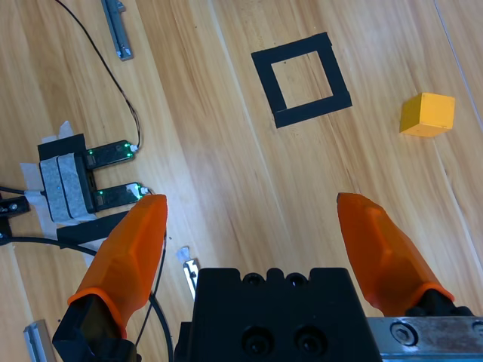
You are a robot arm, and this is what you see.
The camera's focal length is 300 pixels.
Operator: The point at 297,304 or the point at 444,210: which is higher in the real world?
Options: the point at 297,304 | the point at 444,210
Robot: the point at 297,304
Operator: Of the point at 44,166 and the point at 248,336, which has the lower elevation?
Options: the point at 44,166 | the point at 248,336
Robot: the point at 44,166
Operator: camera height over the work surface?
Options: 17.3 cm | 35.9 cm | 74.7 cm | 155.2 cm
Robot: 35.9 cm
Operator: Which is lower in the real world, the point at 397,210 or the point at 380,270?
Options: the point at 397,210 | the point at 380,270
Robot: the point at 397,210
